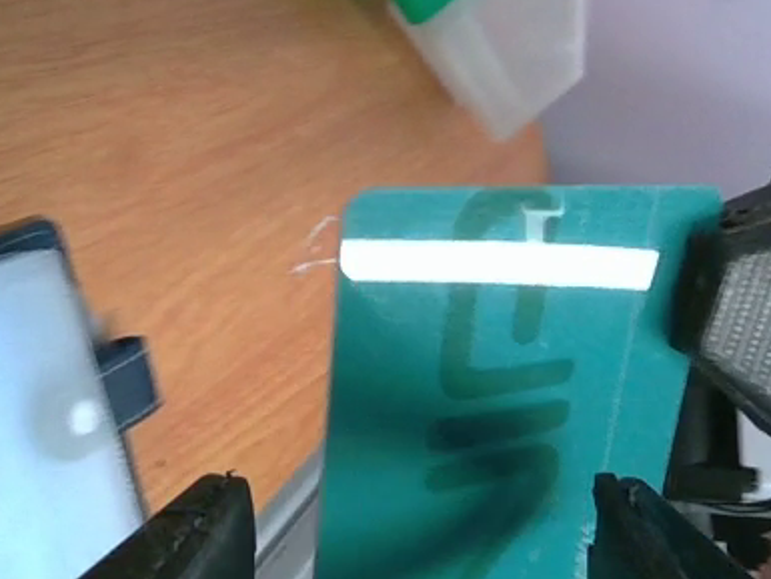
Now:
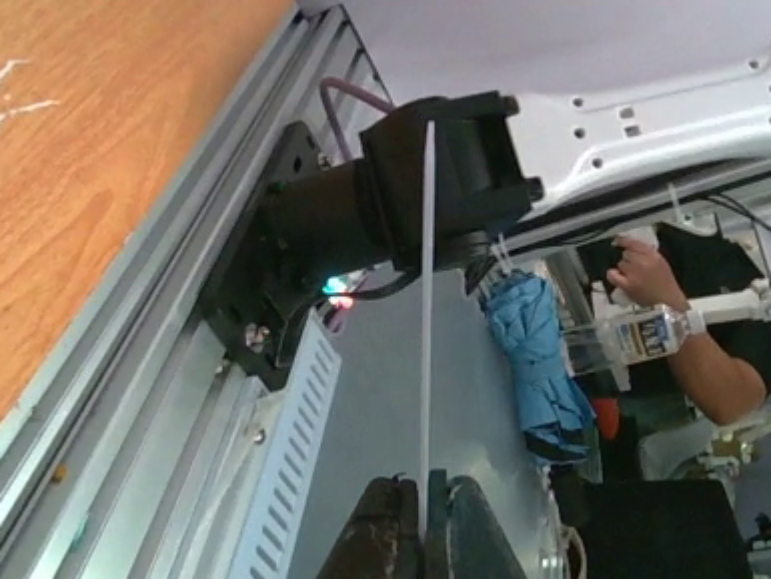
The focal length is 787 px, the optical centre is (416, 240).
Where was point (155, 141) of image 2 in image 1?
hidden
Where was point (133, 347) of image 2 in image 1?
hidden
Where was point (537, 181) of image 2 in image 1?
[754, 472]
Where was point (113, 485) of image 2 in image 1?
out of view
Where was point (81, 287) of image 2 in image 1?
[313, 436]
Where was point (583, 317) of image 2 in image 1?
hidden
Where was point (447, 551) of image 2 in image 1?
on the gripper
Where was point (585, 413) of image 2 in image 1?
out of view
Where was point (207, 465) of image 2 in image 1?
out of view
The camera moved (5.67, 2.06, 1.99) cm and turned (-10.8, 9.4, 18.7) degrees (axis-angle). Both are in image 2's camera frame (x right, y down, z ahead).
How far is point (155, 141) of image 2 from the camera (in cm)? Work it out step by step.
Same point in image 1: hidden, so can't triangulate
Estimated depth ≈ 39.1 cm
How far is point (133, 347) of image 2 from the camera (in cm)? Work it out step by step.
Same point in image 1: hidden, so can't triangulate
Estimated depth ≈ 33.5 cm
